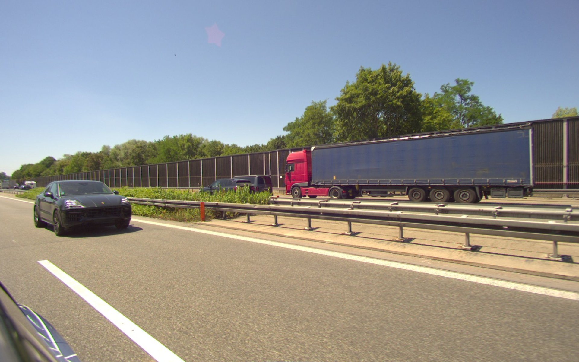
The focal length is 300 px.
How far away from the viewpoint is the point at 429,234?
7.37 meters

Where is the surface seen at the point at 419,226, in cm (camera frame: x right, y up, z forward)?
(277, -94, 620)

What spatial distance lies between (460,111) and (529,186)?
35.2 m

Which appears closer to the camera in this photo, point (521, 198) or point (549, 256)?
point (549, 256)

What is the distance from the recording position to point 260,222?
10.7m

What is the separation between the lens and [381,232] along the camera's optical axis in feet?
25.9

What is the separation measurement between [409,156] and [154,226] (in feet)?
49.4

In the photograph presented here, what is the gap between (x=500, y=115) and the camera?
43543 millimetres

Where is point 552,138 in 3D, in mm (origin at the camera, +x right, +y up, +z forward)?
(12767, 1924, 14334)

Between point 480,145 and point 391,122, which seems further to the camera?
point 391,122

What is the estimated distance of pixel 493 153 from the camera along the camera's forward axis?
15.9 metres

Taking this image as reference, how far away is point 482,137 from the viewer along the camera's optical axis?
1624cm

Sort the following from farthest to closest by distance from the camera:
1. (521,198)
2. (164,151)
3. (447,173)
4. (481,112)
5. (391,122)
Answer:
1. (164,151)
2. (481,112)
3. (391,122)
4. (447,173)
5. (521,198)

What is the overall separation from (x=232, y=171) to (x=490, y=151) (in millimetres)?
33934

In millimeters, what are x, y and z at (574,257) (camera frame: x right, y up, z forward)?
(4874, -1277, 5075)

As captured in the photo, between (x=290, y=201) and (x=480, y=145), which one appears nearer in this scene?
(x=290, y=201)

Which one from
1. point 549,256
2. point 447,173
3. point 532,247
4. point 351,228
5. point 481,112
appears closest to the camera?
point 549,256

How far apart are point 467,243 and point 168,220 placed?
11.1 metres

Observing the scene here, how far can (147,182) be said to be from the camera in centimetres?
6367

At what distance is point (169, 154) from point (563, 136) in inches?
2823

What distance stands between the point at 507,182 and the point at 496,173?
682mm

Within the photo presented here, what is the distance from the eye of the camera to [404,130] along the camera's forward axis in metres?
30.1

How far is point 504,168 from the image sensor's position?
15.6m
